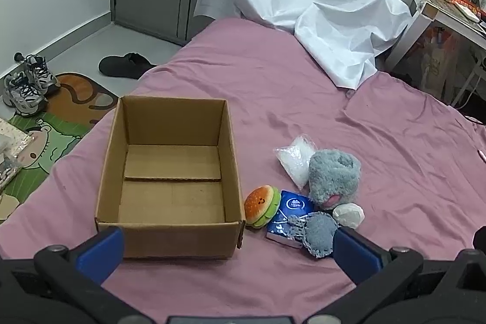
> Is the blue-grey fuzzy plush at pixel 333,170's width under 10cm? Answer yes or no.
yes
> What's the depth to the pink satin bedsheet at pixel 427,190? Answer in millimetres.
482mm
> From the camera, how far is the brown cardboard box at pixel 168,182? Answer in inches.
17.5in
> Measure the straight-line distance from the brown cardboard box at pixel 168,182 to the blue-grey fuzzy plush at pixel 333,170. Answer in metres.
0.224m
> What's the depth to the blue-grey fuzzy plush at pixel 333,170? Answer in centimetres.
41.1cm
